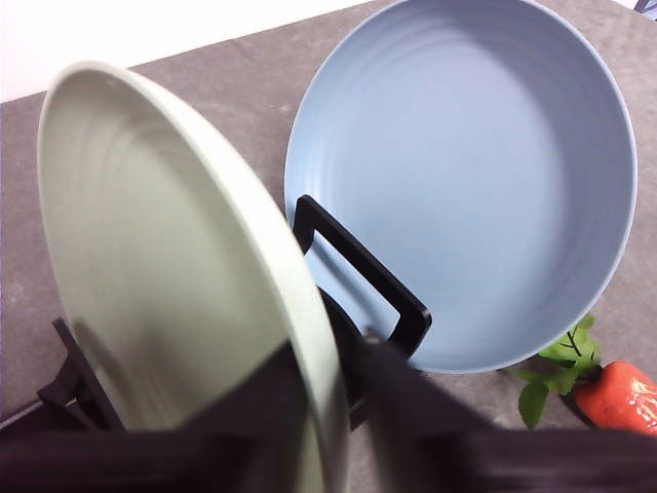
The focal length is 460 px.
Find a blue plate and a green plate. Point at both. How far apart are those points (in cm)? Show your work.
Blue plate: at (472, 185), depth ≈ 26.3 cm
Green plate: at (165, 278), depth ≈ 18.3 cm
Offset across the image ≈ 15.1 cm
Depth offset = 26.3 - 18.3 = 8.0 cm
Distance = sqrt(offset across the image^2 + depth offset^2) = sqrt(15.1^2 + 8.0^2) = 17.1 cm
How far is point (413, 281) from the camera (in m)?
0.281
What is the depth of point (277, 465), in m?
0.092
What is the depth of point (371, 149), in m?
0.298
